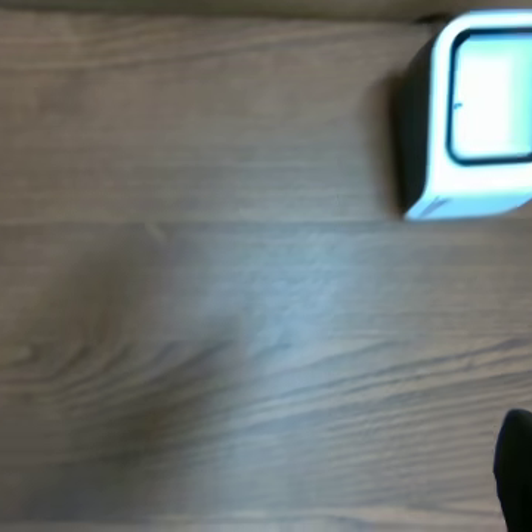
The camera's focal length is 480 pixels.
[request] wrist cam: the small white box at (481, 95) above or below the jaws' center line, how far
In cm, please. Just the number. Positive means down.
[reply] -3.8
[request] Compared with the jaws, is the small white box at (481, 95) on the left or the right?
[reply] right
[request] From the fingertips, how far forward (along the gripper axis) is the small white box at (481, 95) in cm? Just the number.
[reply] 25.0
